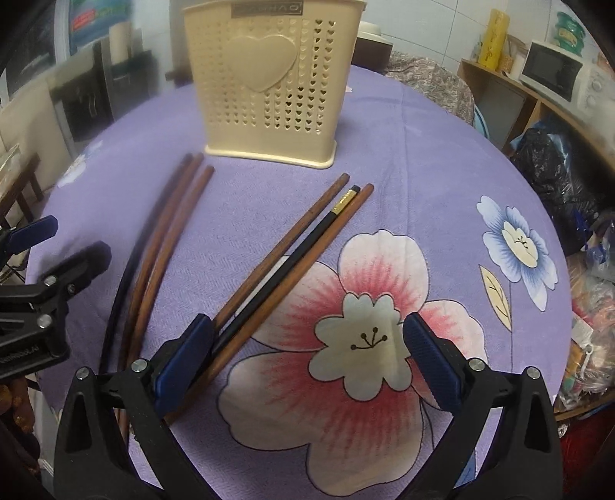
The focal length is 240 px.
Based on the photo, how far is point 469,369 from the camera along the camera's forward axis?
6.2 centimetres

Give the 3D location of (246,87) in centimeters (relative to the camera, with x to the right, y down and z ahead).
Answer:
(-4.9, -12.9, 15.3)

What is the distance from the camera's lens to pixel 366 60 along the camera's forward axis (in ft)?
1.819

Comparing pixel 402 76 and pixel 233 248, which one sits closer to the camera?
pixel 233 248

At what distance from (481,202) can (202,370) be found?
298 millimetres

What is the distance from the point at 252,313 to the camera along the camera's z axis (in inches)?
4.87

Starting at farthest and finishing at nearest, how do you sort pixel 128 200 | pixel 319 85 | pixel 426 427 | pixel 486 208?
pixel 486 208
pixel 128 200
pixel 319 85
pixel 426 427

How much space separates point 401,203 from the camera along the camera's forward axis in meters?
0.191

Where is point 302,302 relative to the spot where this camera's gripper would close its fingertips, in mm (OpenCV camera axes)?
(-4, -6, 4)

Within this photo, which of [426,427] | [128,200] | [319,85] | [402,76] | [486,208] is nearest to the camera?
[426,427]

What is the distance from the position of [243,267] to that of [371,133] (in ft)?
0.764

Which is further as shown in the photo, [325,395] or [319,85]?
[319,85]

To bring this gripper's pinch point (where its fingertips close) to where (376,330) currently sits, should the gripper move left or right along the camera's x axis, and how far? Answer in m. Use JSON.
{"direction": "right", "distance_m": 0.038}

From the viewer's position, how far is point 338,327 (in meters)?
0.125

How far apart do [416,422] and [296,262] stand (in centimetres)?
12.0

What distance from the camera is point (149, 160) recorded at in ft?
0.673

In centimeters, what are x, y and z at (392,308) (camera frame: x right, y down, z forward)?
(5.1, 3.7, 13.4)

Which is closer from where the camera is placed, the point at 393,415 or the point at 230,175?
the point at 393,415

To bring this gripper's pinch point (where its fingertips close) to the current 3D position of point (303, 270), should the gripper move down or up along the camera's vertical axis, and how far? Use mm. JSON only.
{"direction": "up", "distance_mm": 23}

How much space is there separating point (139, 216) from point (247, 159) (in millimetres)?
113

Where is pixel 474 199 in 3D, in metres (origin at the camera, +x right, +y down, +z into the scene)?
(0.186, -0.054, 0.212)

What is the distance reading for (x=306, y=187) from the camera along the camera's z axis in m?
0.191

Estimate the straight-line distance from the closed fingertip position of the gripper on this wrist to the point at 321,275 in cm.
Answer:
2.6

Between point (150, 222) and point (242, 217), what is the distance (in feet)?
0.254

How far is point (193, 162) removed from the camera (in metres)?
0.201

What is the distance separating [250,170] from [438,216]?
17.4 cm

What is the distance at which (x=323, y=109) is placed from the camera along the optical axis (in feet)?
0.544
